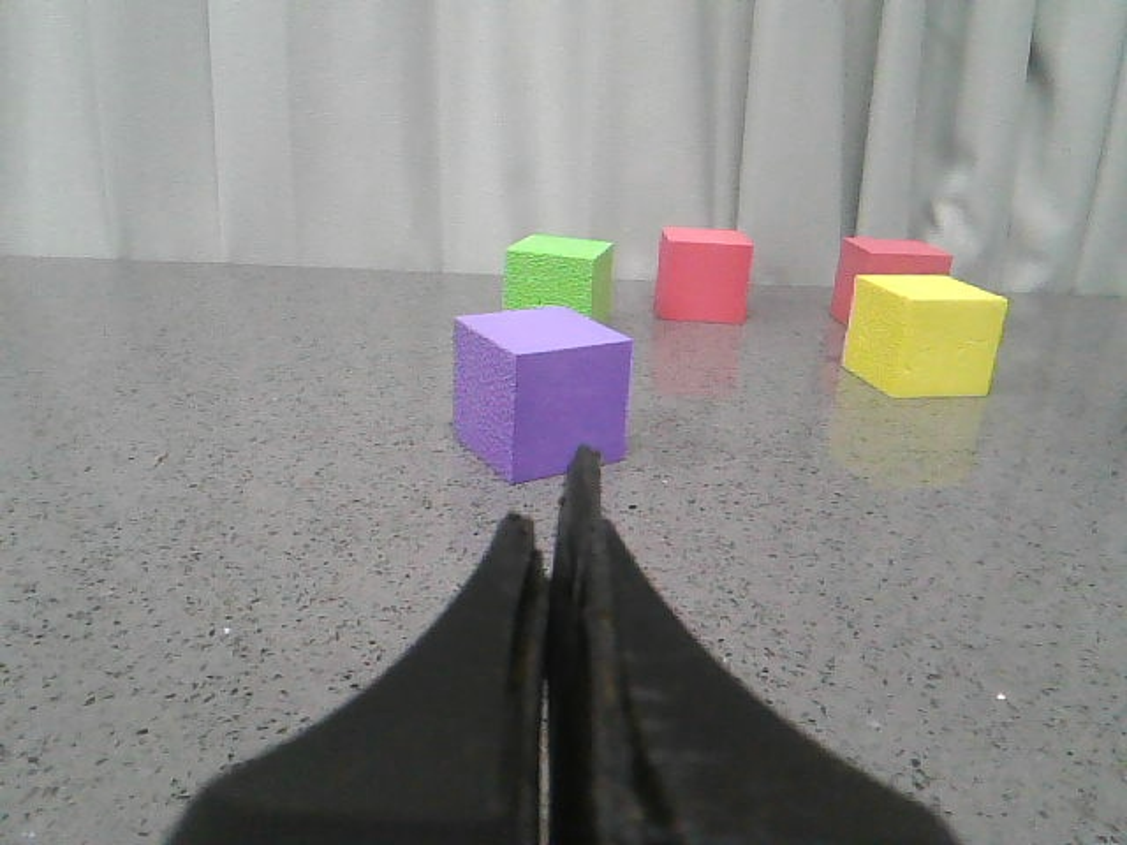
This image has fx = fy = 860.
How wide is the purple cube seen at (541,374) from the gripper's point of view (cm)? Reply in plain English.
Around 8.1 cm across.

Depth of the purple cube seen at (541,374) from the viewer (cm)? Reply in plain English.
Close to 35.9 cm.

